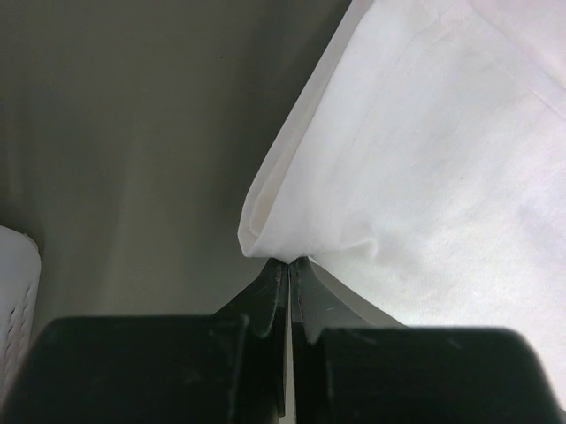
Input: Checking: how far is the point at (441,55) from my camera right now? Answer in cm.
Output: 11.3 centimeters.
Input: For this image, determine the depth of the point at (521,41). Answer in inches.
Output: Around 4.4 inches.
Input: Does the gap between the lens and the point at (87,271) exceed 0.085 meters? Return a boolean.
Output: True
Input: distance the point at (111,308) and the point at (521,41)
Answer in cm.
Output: I'd say 21.4 centimeters.
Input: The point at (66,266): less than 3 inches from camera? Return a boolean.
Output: False
